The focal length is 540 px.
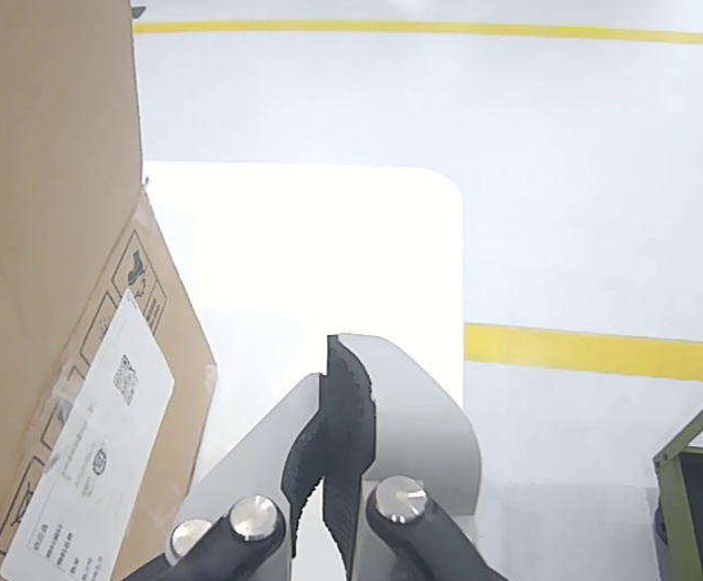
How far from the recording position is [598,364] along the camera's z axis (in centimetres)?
110.8

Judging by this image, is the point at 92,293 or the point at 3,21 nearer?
the point at 3,21

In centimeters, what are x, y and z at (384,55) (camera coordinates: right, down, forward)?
(9.6, -81.1, 202.2)

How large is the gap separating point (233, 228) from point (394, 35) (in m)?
1.87

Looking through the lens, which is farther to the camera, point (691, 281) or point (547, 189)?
point (547, 189)

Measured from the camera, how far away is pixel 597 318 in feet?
3.91

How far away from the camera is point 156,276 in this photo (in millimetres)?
271

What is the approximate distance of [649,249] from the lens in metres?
1.34

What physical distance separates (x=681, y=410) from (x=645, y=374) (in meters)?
0.10

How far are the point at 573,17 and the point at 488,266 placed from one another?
139.8 centimetres

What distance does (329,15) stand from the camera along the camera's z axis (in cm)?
224.6

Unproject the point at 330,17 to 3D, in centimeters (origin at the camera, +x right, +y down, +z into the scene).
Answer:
(-9.9, -103.9, 223.4)

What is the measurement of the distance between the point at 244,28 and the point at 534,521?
6.755ft

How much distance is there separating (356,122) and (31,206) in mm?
1662

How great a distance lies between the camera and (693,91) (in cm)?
181.8

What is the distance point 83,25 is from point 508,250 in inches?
49.79

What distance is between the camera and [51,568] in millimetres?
178

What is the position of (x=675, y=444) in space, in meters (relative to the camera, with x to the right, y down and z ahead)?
(0.496, 0.237, 0.803)

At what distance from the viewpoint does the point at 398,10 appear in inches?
88.79

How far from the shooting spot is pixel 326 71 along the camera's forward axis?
195.0 cm

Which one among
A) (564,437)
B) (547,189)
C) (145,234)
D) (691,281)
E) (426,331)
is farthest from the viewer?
(547,189)

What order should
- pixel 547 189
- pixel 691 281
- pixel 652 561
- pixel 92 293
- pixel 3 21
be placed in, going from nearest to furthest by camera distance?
pixel 3 21, pixel 92 293, pixel 652 561, pixel 691 281, pixel 547 189
